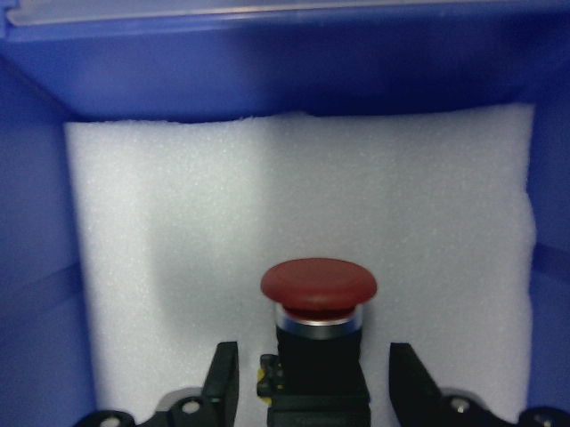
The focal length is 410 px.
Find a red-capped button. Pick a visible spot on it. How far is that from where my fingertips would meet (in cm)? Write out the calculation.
Where the fingertips would meet: at (319, 363), depth ≈ 16.0 cm
Red-capped button: at (309, 285), depth ≈ 12.8 cm
Ahead = object depth − fingertip depth = 12.8 − 16.0 = -3.2 cm
Right of the fingertips ≈ -0.6 cm
Down from the fingertips ≈ -3.6 cm
Straight-line distance = √(ahead² + right² + down²) = √((-3.2)² + (-0.6)² + (-3.6)²) = 4.9 cm
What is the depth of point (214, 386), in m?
0.123
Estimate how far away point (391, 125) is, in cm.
15.2
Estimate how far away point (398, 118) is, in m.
0.152
